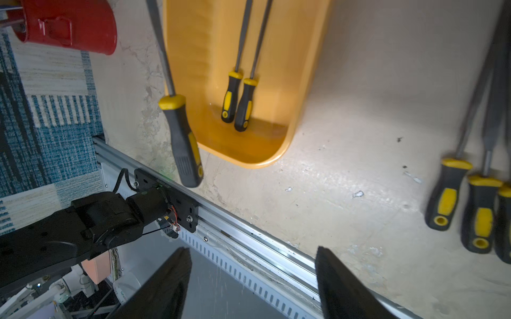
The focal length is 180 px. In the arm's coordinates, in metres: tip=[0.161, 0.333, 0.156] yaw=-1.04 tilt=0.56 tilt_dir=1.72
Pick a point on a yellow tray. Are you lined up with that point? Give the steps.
Yellow tray: pixel (201, 23)
Spot straight below the gripper: (315, 173)
Gap right in the picture ≈ -0.145 m
Gap up in the picture ≈ 0.165 m
Picture right, in the arm's axes = (cos(yaw), sin(yaw)) = (cos(-1.04), sin(-1.04)) = (0.506, -0.862)
Picture up, in the arm's axes = (-sin(yaw), cos(yaw)) = (0.862, 0.506)
Move = gap right × picture right + gap up × picture up = -0.145 × (0.506, -0.862) + 0.165 × (0.862, 0.506) = (0.069, 0.208) m
Goal = tip + move = (0.161, 0.333) + (0.069, 0.208) = (0.230, 0.541) m
Length of the move = √(0.069² + 0.208²) = 0.219 m
Lined up (within 0.02 m)? 0.219 ≥ 0.02, so no
